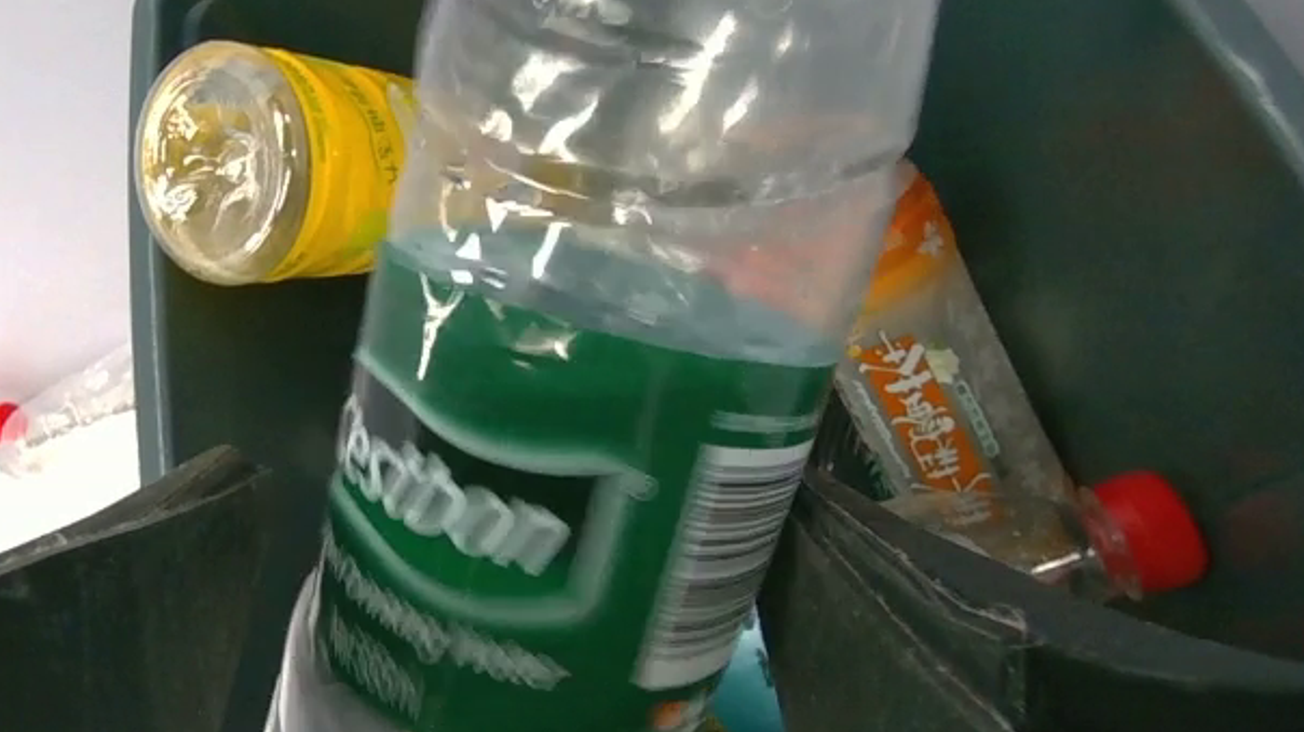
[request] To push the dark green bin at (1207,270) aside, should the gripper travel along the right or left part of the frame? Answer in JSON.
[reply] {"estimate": "right"}
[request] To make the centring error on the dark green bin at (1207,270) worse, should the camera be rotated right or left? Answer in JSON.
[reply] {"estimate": "left"}
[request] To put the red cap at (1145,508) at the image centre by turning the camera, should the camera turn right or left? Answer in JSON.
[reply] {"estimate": "right"}
